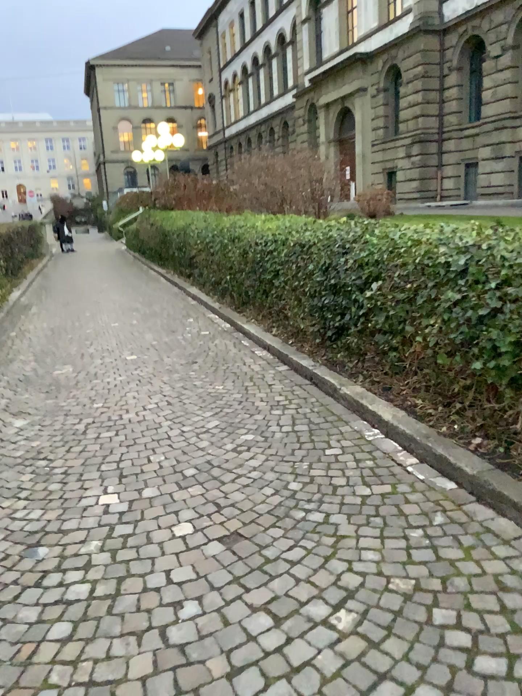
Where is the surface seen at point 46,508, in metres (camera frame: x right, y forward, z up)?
(-1.09, 2.92, -0.85)

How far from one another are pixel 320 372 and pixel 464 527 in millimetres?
2358

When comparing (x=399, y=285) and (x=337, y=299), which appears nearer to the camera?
(x=399, y=285)

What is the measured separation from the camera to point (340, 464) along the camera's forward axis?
3.18 metres

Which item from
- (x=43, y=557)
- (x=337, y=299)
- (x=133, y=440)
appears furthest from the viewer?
(x=337, y=299)

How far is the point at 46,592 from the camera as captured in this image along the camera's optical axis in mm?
2256

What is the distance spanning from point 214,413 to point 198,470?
2.96 feet

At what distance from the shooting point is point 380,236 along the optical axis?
4617mm

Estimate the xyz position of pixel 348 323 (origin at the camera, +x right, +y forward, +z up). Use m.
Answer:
(0.73, 4.74, 0.14)

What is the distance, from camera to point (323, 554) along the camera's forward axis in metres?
2.35

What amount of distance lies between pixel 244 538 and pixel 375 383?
206 centimetres

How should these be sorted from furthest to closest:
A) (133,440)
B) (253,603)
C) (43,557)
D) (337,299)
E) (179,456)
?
(337,299), (133,440), (179,456), (43,557), (253,603)

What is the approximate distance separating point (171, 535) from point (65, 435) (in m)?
1.63

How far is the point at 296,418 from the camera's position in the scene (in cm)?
391

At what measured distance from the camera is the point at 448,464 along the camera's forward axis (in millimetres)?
3023

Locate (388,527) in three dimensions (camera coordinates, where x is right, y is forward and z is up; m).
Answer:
(0.57, 2.52, -0.82)

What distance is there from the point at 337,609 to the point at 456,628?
0.40 metres

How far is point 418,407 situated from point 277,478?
3.85 feet

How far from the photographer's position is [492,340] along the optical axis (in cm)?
315

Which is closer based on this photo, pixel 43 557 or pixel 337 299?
pixel 43 557

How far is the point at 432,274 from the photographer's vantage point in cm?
367

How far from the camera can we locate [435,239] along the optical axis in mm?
3889
